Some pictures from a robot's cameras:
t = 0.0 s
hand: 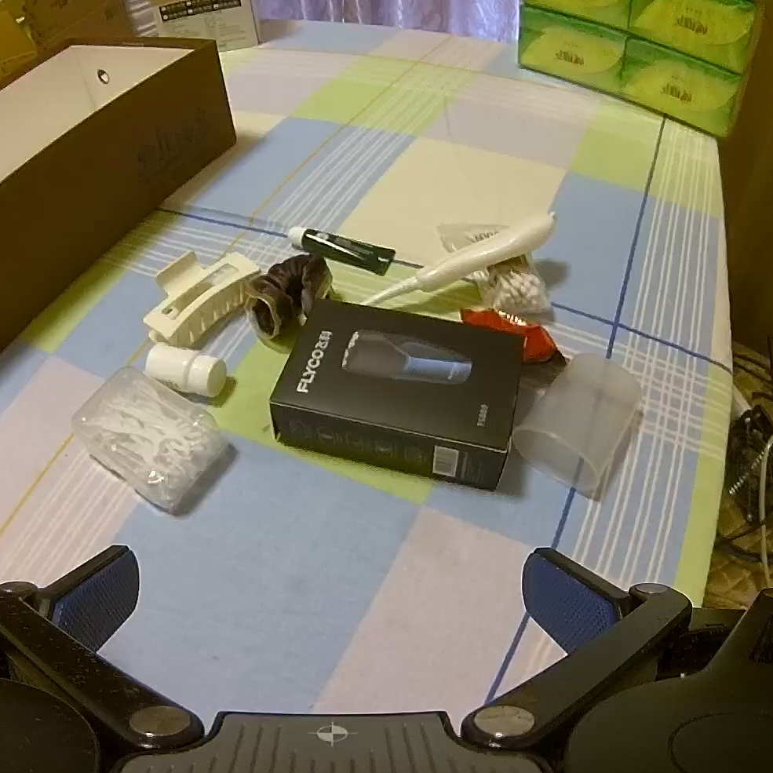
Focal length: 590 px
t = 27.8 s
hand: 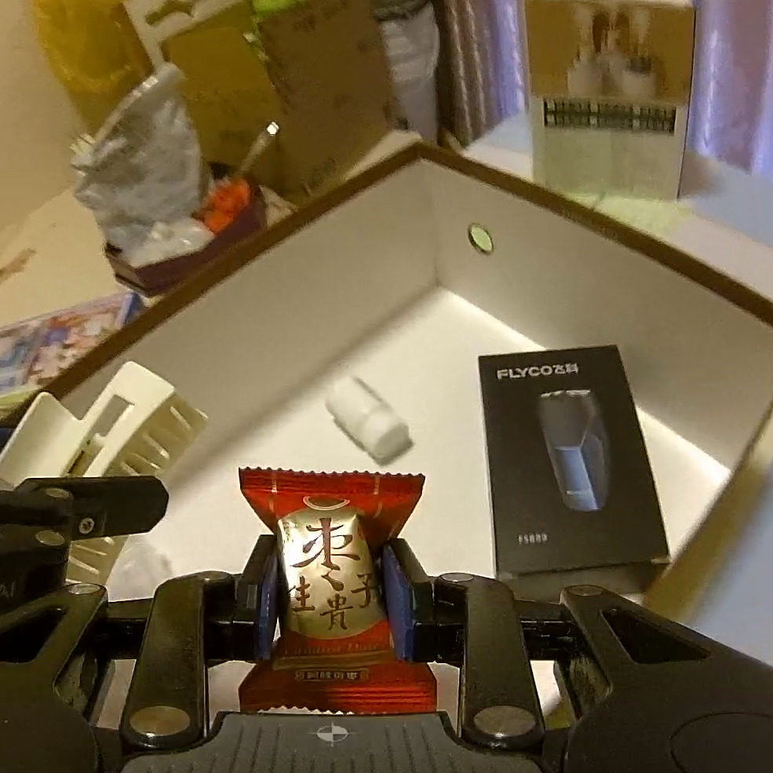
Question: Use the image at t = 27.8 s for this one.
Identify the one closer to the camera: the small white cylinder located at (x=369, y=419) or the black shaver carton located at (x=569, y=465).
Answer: the black shaver carton

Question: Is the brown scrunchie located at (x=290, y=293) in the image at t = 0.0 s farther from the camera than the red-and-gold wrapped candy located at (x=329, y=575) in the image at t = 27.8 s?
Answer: yes

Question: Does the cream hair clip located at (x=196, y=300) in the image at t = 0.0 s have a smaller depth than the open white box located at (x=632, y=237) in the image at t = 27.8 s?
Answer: no

